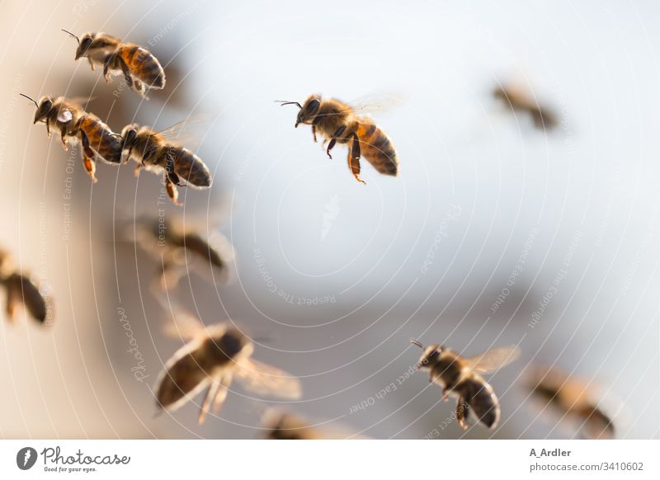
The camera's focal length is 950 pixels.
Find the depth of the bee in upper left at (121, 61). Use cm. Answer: 12.2 centimeters.
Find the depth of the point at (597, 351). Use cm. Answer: 13.0 centimeters.
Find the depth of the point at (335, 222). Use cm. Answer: 12.7 centimeters.
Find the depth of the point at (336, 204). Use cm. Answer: 12.7 centimeters.
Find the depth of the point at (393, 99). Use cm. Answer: 12.5 centimeters.
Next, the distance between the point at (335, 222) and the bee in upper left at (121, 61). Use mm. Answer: 35 millimeters.
